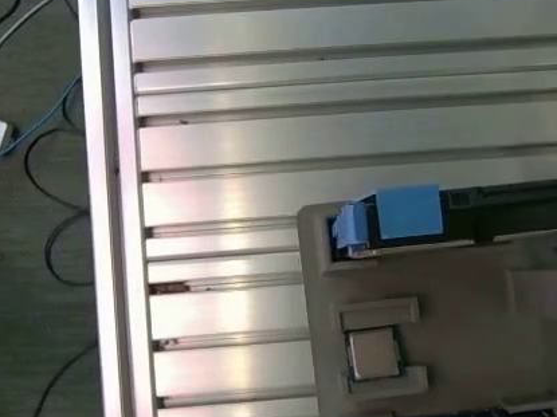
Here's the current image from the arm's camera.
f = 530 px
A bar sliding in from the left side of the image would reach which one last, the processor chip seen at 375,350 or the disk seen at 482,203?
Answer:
the disk
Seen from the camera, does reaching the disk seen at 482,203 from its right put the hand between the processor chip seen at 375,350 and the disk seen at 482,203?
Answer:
no
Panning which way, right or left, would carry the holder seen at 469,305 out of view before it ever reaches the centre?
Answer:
left
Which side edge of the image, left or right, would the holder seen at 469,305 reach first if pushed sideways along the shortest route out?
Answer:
right
